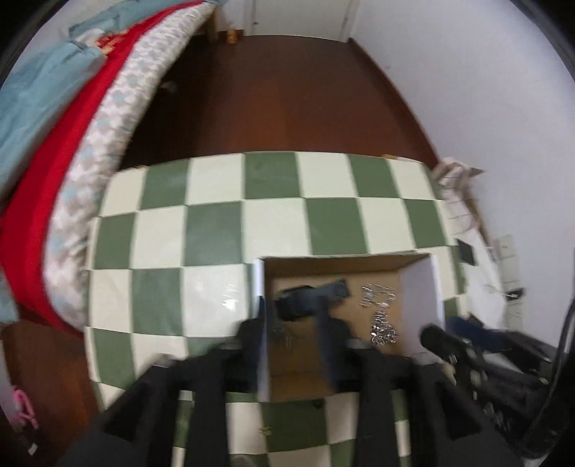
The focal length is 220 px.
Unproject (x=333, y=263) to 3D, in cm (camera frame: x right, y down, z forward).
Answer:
(4.1, 1.9, 20.5)

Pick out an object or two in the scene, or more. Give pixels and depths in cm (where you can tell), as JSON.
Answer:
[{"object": "bed", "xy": [54, 144]}, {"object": "open cardboard box", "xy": [424, 287], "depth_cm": 20.7}, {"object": "silver chain", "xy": [377, 295]}, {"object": "green-and-white checked table", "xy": [216, 223], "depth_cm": 25.8}]

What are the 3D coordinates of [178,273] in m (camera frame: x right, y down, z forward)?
(-0.132, 0.035, 0.234)

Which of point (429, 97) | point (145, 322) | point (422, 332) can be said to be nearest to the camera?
point (422, 332)

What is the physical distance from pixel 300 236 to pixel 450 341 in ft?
0.647

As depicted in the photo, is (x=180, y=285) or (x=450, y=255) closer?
(x=180, y=285)

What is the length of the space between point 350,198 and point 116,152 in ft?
1.487

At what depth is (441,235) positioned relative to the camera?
291 mm

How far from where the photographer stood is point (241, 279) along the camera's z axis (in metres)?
0.241

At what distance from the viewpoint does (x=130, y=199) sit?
0.254m

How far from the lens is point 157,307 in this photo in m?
0.219

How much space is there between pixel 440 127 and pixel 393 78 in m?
0.569

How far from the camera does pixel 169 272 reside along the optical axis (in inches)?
9.19

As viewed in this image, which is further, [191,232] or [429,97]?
[429,97]

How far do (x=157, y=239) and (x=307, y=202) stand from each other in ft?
0.650

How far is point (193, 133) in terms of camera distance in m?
0.838

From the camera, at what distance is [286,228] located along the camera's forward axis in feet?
0.870

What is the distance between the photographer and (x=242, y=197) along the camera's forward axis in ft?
0.891
